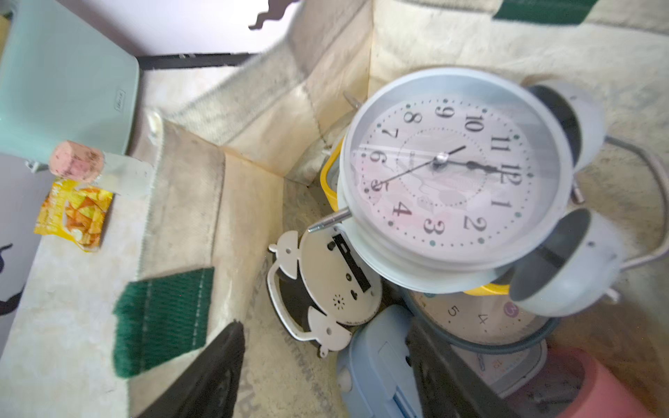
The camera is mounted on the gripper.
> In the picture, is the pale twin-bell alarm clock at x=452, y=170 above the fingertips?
yes
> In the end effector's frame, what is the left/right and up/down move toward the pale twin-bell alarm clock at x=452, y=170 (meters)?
right: 0.062 m, up: 0.049 m
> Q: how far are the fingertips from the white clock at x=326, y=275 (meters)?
0.093 m
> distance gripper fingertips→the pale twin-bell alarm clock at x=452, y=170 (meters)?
0.092 m
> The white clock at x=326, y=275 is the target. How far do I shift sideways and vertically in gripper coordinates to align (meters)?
left: 0.001 m, down: 0.046 m
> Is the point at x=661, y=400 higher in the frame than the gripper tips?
no
